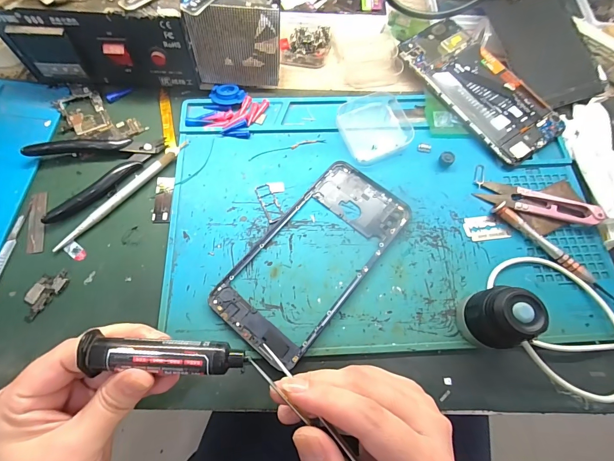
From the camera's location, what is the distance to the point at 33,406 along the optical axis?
0.558 ft

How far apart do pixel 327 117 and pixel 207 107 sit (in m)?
0.123

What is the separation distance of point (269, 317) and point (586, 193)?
0.305 meters

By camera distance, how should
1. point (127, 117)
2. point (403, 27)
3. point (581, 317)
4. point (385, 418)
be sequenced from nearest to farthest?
1. point (385, 418)
2. point (581, 317)
3. point (127, 117)
4. point (403, 27)

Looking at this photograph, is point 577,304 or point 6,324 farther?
point 577,304

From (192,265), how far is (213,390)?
0.097m

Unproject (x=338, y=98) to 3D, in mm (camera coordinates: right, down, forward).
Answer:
(33, -137, 339)

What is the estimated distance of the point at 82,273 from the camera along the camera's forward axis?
262mm

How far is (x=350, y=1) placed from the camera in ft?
1.294

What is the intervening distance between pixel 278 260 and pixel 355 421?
0.139 meters

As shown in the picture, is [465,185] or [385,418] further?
[465,185]

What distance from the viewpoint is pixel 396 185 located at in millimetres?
307

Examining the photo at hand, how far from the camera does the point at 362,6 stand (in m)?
0.394

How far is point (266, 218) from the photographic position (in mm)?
288

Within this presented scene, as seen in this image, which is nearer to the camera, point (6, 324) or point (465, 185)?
point (6, 324)

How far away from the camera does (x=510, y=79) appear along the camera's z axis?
340 mm

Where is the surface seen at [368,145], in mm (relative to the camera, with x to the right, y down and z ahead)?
(60, -83, 319)

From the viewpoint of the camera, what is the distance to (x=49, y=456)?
0.165 metres

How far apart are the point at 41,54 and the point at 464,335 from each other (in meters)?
0.433

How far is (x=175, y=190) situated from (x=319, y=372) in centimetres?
20.1

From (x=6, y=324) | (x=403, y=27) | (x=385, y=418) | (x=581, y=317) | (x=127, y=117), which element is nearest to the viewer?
(x=385, y=418)

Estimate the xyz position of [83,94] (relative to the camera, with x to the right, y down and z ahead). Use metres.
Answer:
(-0.228, -0.138, 0.321)

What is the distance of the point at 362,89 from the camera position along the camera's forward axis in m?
0.354
